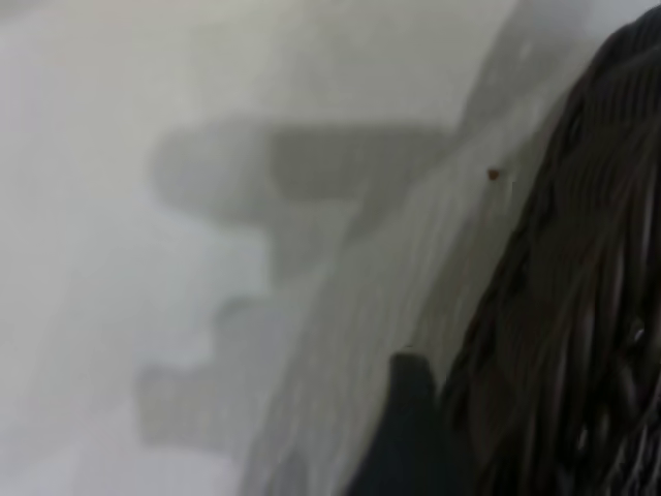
The camera's distance to the spot at pixel (128, 143) comes out to 8.3 inches.
The spot at pixel (278, 257) lies at a distance from the spot at pixel (162, 76) of about 2.8 inches.
The camera's distance to the spot at pixel (54, 19) comes out to 8.2 inches.
The estimated distance from the spot at pixel (276, 148) to the spot at pixel (54, 19) is 3.2 inches.
The estimated distance from the spot at pixel (349, 62) to the spot at pixel (128, 143) is 3.1 inches.
The estimated depth of the spot at pixel (162, 76) from the camera is 8.3 inches.
The spot at pixel (276, 148) is at a depth of 8.6 inches.
The picture puts the spot at pixel (278, 257) at a depth of 8.7 inches.
